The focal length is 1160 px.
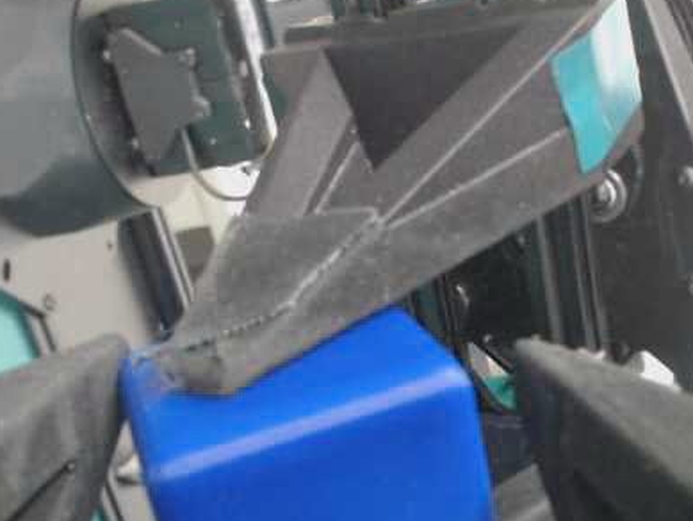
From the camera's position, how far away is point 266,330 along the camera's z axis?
5.68 inches

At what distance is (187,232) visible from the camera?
2.629ft

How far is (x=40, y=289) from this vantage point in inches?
22.48

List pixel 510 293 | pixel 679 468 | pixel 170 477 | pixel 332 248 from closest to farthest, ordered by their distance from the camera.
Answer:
pixel 679 468, pixel 170 477, pixel 332 248, pixel 510 293

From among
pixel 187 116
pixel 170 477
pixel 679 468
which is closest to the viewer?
pixel 679 468

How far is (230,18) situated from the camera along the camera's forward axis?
1.724ft

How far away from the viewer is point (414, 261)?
0.535ft

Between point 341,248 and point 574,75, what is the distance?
5.4 cm

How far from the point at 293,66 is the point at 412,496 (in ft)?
0.319

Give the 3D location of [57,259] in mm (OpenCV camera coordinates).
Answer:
(-145, 0, 587)

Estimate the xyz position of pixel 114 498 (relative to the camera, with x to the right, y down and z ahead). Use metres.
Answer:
(-0.126, 0.129, 0.625)

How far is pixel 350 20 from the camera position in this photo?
0.219 meters

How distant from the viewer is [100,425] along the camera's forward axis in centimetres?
15.2

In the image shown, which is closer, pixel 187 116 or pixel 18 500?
pixel 18 500

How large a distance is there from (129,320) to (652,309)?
46.6cm

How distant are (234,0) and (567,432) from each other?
1.379 feet

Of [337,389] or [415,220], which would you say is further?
[415,220]

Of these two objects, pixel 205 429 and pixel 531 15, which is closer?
pixel 205 429

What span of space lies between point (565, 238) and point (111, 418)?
104 mm

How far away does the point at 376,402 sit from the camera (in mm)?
134

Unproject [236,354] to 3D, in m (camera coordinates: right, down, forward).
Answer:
(-0.013, 0.011, 0.141)

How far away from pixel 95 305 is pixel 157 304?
0.066 m

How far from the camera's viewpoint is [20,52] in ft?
1.706
